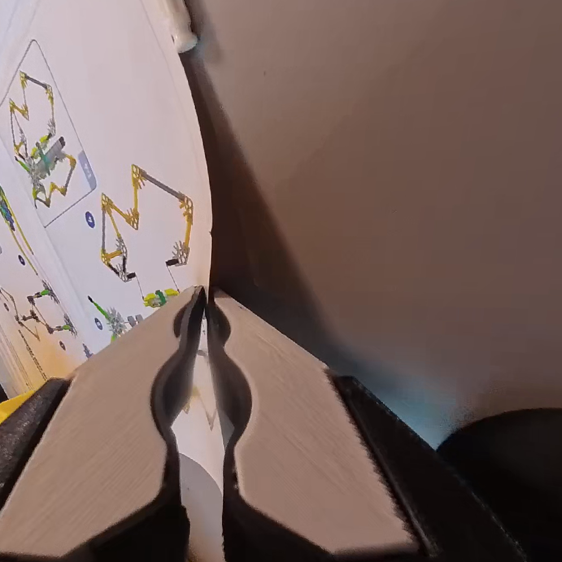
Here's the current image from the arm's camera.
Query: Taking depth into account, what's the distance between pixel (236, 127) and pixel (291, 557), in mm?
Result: My estimate is 101 mm.
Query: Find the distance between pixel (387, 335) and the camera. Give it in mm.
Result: I'd estimate 117 mm.
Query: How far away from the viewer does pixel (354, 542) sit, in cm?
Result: Looks like 6.4 cm.
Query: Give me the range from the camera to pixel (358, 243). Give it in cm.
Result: Roughly 11.4 cm.
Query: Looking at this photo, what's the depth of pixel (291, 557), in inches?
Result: That's 2.5 in.
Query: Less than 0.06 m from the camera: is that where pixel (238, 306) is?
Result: No
